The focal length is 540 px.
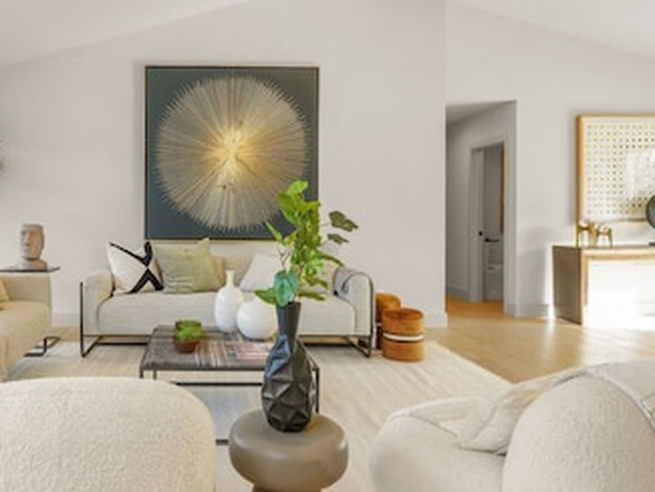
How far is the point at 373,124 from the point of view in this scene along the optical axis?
538 centimetres

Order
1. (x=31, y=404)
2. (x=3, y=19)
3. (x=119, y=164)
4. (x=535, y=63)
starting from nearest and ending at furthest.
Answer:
(x=31, y=404), (x=3, y=19), (x=119, y=164), (x=535, y=63)

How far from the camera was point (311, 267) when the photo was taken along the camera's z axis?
63.8 inches

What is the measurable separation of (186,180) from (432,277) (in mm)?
2533

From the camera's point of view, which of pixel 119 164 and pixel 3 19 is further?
pixel 119 164

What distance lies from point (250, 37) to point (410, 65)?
155 cm

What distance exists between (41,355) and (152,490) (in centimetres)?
299

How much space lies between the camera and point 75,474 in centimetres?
114

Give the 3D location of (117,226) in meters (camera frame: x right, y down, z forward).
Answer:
(-2.01, -0.18, 4.89)

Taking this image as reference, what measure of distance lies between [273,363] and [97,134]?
4.06m

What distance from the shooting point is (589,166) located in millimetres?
6565

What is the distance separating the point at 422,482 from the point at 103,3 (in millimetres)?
4060

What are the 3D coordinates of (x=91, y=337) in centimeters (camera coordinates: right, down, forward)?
(-196, 77, 423)

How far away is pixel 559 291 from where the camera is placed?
21.2ft

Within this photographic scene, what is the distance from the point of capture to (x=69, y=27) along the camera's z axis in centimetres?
422

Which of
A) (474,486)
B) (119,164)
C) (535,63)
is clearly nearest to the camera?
(474,486)

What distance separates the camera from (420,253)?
5536 mm

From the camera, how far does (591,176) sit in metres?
6.58

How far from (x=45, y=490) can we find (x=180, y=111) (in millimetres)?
4237

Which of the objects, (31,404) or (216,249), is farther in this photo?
(216,249)

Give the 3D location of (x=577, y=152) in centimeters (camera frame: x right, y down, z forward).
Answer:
(257, -103, 655)

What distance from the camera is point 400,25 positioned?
5.41 m
